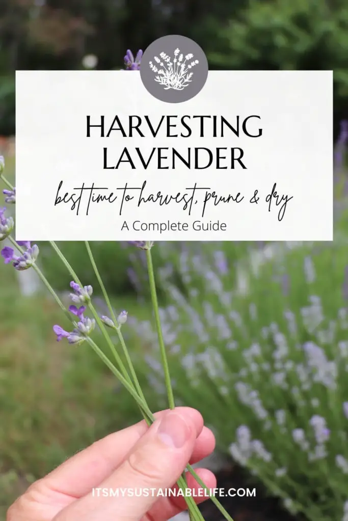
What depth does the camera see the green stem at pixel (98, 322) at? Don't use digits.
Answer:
thirty centimetres
